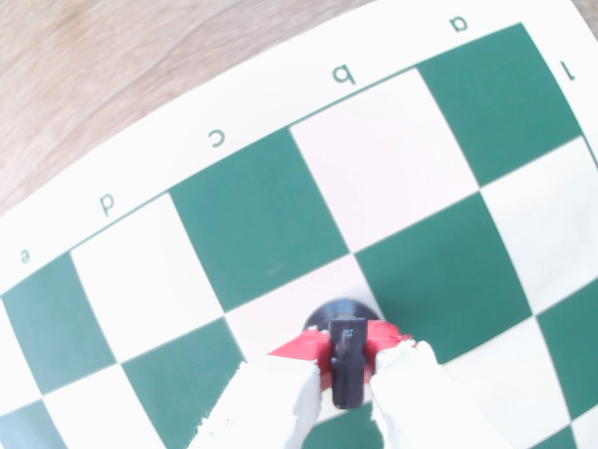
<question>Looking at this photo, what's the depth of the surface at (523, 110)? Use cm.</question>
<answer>12.5 cm.</answer>
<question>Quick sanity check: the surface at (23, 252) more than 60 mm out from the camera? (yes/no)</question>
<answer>Yes.</answer>
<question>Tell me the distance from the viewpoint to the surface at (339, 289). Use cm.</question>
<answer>13.0 cm.</answer>
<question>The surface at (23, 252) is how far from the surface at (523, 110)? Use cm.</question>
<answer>15.7 cm.</answer>
